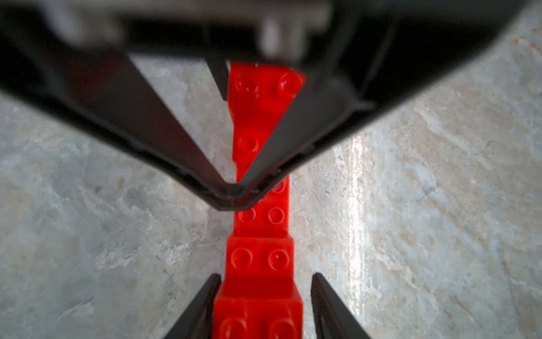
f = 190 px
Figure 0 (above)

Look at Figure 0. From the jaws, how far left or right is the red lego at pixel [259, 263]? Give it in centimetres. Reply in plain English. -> Roughly 0.3 centimeters left for the red lego at pixel [259, 263].
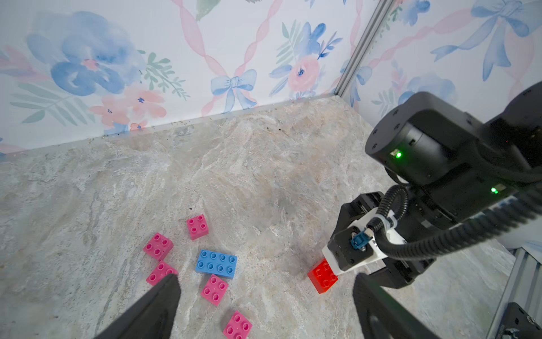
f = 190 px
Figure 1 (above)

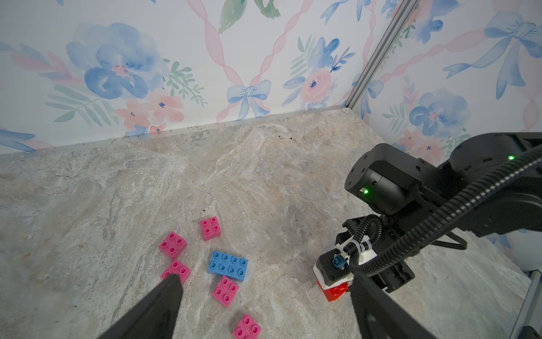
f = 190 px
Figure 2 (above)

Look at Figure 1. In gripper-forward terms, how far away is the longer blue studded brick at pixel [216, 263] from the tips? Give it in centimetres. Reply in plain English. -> About 15.7 centimeters, forward only.
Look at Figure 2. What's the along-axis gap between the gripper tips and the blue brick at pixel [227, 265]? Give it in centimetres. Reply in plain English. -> 16.1 centimeters in the pointing direction.
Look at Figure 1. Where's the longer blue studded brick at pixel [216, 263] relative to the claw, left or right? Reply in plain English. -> Left!
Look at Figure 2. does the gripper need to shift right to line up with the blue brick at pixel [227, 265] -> no
